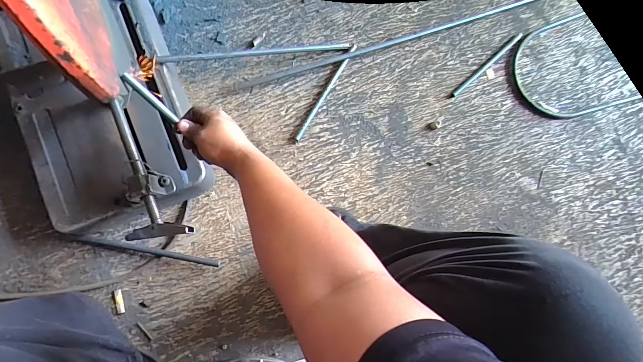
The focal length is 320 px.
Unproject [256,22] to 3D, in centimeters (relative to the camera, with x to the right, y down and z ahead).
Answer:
(-13.9, -34.1, 68.2)

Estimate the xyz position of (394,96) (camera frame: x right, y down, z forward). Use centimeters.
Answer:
(16.4, -18.8, 70.8)

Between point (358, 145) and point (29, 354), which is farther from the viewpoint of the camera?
point (358, 145)

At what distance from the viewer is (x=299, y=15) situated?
0.698m

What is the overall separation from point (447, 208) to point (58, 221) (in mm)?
717

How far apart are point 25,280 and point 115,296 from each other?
0.496ft

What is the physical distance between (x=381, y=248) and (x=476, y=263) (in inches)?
6.28

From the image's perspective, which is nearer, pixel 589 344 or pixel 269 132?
pixel 589 344

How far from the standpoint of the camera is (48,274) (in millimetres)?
561

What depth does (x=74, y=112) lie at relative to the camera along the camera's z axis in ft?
1.777

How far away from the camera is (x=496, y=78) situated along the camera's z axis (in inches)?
29.40

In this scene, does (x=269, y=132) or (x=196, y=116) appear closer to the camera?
(x=196, y=116)

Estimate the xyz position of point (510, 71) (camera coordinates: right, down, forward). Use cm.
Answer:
(45.2, -26.2, 75.8)

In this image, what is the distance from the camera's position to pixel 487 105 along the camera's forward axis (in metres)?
0.740

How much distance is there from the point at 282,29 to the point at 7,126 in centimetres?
54.3

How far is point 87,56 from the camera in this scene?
285 mm

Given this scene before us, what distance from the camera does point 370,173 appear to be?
0.677 meters

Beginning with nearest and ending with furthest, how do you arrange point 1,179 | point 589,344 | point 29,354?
point 589,344 < point 29,354 < point 1,179

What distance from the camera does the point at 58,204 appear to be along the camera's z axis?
1.690 feet

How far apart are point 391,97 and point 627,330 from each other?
0.575 meters

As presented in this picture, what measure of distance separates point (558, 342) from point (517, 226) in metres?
0.576

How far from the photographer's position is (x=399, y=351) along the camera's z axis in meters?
0.186

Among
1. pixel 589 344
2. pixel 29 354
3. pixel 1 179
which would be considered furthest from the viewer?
pixel 1 179
